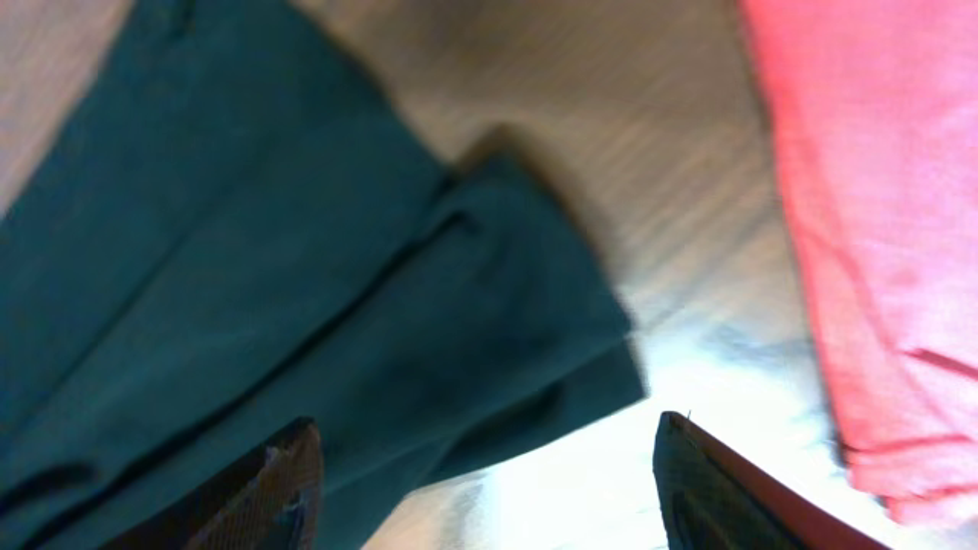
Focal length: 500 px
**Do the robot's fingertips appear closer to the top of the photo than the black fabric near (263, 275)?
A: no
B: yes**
A

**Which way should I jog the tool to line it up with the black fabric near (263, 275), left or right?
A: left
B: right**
A

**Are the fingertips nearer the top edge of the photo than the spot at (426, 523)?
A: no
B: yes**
B

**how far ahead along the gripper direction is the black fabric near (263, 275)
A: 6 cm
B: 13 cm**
B

